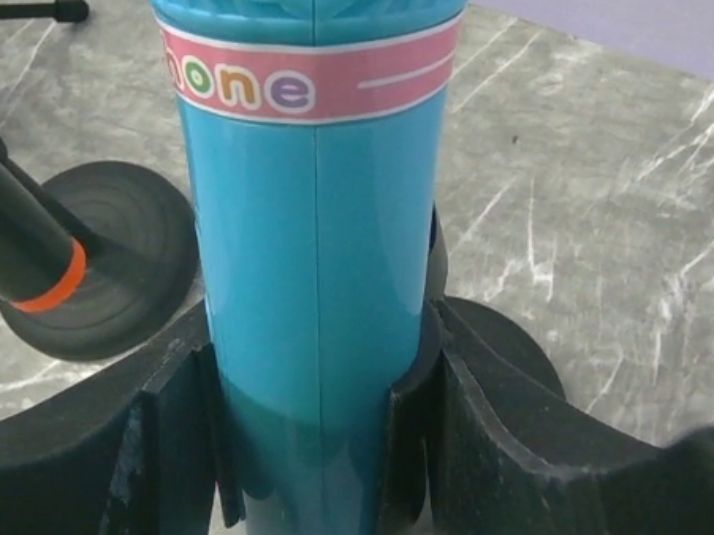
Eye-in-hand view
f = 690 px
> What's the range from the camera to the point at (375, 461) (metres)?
0.116 metres.
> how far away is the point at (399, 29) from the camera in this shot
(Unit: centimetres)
I'd estimate 7.2 centimetres.
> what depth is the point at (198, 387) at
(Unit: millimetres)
About 116 millimetres from the camera.
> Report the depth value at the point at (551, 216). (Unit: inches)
13.6 inches or so.
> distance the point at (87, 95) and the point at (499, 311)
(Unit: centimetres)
27.5 centimetres or so.
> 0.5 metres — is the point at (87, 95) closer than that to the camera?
Yes
